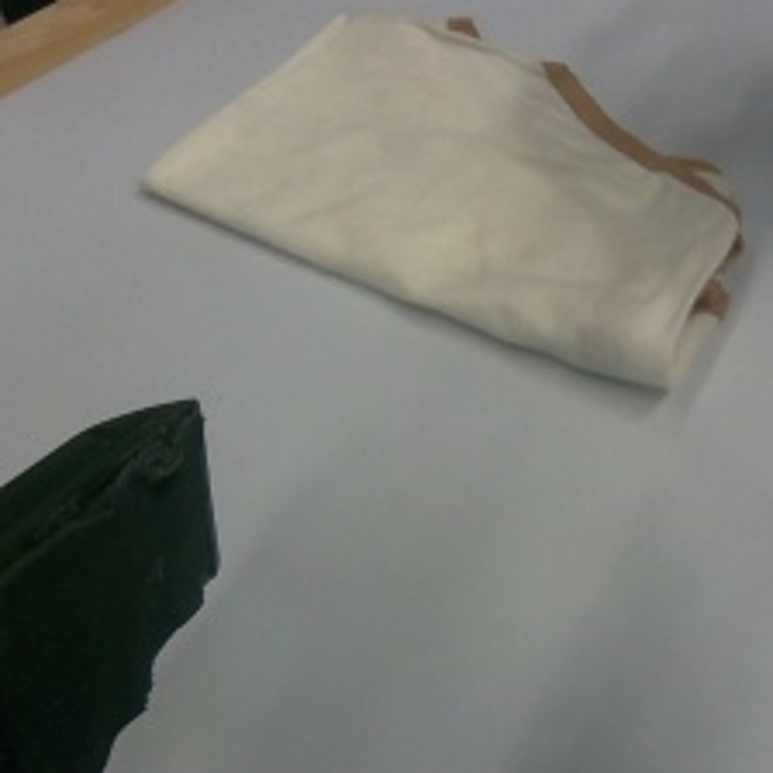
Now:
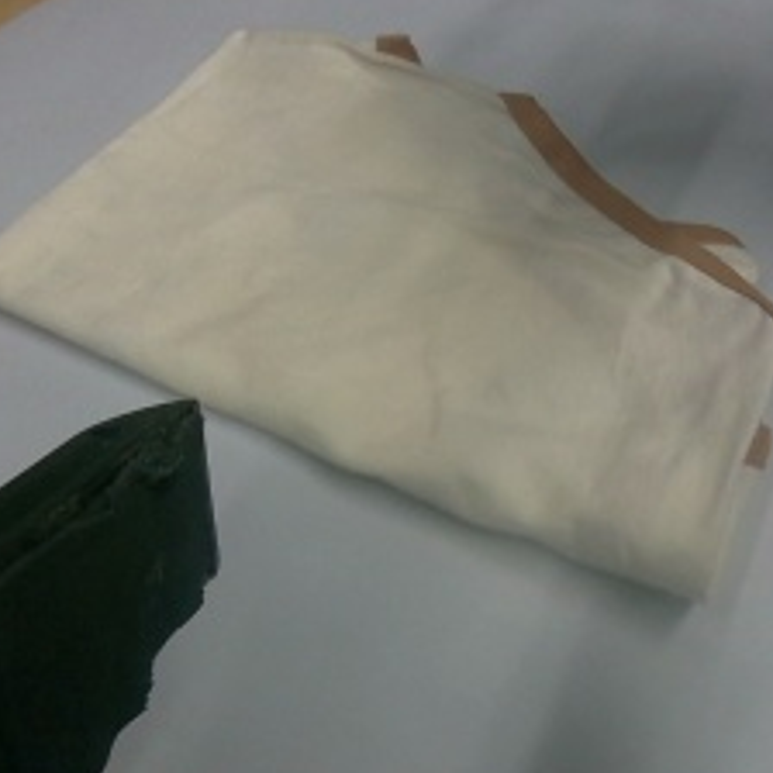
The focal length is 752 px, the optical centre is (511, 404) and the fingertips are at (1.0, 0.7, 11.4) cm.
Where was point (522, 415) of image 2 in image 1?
[544, 272]
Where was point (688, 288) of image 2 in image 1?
[673, 194]
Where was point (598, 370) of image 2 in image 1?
[602, 245]
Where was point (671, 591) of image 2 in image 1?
[643, 383]
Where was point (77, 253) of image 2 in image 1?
[223, 165]
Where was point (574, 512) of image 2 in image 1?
[578, 324]
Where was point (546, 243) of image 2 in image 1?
[570, 165]
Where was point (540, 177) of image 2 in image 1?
[567, 121]
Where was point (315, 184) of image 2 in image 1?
[398, 123]
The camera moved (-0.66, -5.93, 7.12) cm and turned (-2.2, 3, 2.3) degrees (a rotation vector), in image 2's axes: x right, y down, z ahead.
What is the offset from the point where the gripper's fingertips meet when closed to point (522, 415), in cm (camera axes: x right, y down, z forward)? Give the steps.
Same point in image 1: (544, 272)
Lens distortion: small
Without the rotation = (544, 272) rotated by (2.2, -3, -2.3) degrees = (499, 242)
Shift in y = 242 − 415 = -173 px
Pixels from centre = 242 − 404 = -162 px
Depth = (focal length × move down − pixels from centre × move ahead) ÷ shift = (752 × (-5.93) − (-162) × 7.12) ÷ (-173) = (-4459.36 − (-1153.44)) ÷ (-173) = -3305.92 ÷ (-173) = 19.1 cm
Right of the camera = (x − centre x) × depth ÷ focal length = (522 − 511) × 19.1 ÷ 752 = 0.3 cm
Down from the camera = (y − centre y) × depth ÷ focal length = (415 − 404) × 19.1 ÷ 752 = 0.3 cm
Offset = (right, down, depth) − fingertips = (0.3, 0.3, 19.1) − (1.0, 0.7, 11.4) = (-0.7, -0.4, 7.7) cm
Between the fingers? no
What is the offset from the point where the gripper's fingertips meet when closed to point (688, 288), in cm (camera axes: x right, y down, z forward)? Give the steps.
Same point in image 1: (673, 194)
Lens distortion: small
Without the rotation = (673, 194) rotated by (2.2, -3, -2.3) degrees = (625, 159)
Shift in y = 159 − 288 = -129 px
Pixels from centre = 159 − 404 = -245 px
Depth = (focal length × move down − pixels from centre × move ahead) ÷ shift = (752 × (-5.93) − (-245) × 7.12) ÷ (-129) = (-4459.36 − (-1744.4)) ÷ (-129) = -2714.96 ÷ (-129) = 21.0 cm
Right of the camera = (x − centre x) × depth ÷ focal length = (688 − 511) × 21.0 ÷ 752 = 4.9 cm
Down from the camera = (y − centre y) × depth ÷ focal length = (288 − 404) × 21.0 ÷ 752 = -3.2 cm
Offset = (right, down, depth) − fingertips = (4.9, -3.2, 21.0) − (1.0, 0.7, 11.4) = (3.9, -3.9, 9.6) cm
Between the fingers? no
